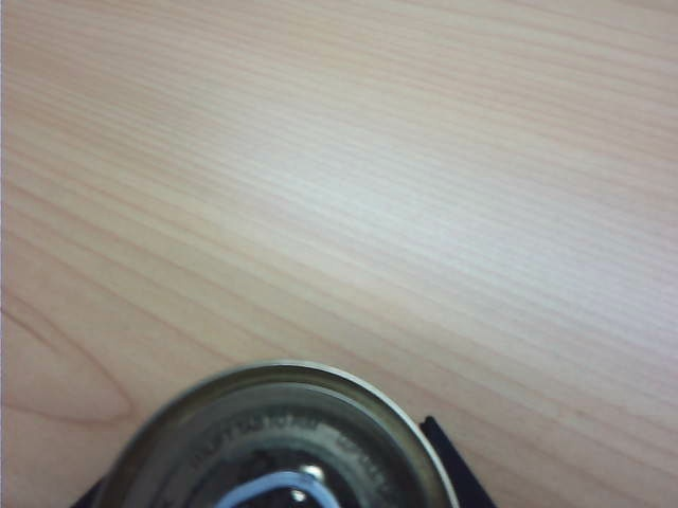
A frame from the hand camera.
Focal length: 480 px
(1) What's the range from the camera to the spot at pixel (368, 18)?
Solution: about 0.174 m
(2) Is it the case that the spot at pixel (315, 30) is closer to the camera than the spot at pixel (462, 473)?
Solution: no
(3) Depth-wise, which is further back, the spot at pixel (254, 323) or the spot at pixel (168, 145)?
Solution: the spot at pixel (168, 145)
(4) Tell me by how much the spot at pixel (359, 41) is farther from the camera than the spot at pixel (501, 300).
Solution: about 0.043 m
